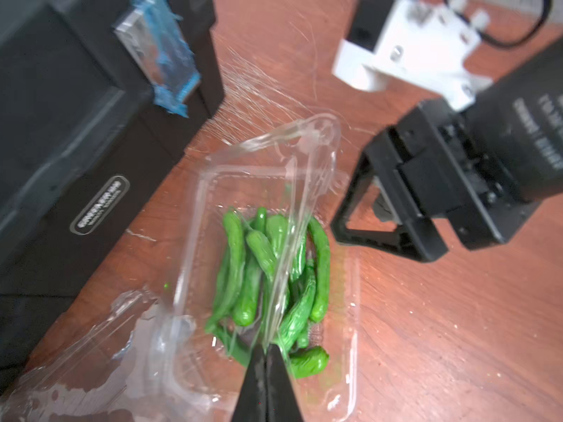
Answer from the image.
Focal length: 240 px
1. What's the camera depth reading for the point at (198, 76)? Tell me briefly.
The point at (198, 76) sits about 21.9 cm away.
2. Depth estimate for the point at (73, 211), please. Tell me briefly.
It's about 17.6 cm away.
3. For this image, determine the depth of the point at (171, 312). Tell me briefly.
It's about 22.6 cm away.
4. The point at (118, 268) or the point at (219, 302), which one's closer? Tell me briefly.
The point at (219, 302) is nearer the lens.
